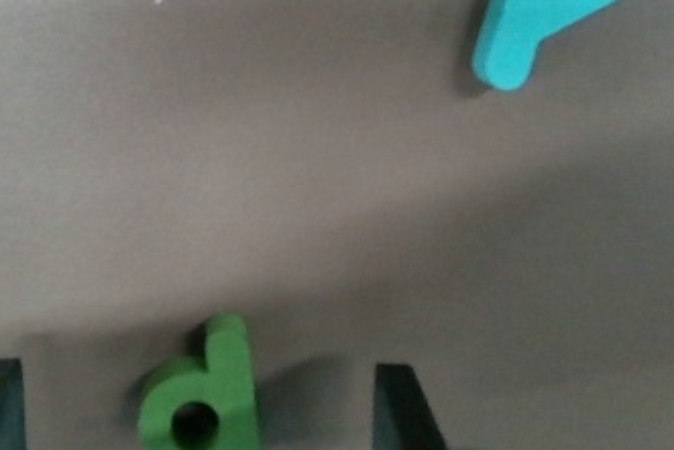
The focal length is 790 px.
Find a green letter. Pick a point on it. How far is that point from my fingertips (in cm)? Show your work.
Where the fingertips would meet: pixel (203, 396), depth: about 16.4 cm
Green letter: pixel (202, 394), depth: about 15.8 cm
Ahead = object depth - fingertip depth = 15.8 - 16.4 = -0.6 cm
Right of the fingertips: about 0.0 cm
Down from the fingertips: about -0.3 cm
Straight-line distance = sqrt(ahead^2 + right^2 + down^2) = sqrt((-0.6)^2 + 0.0^2 + (-0.3)^2) = 0.7 cm
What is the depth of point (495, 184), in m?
0.159
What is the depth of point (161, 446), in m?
0.160
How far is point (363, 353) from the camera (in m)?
0.165
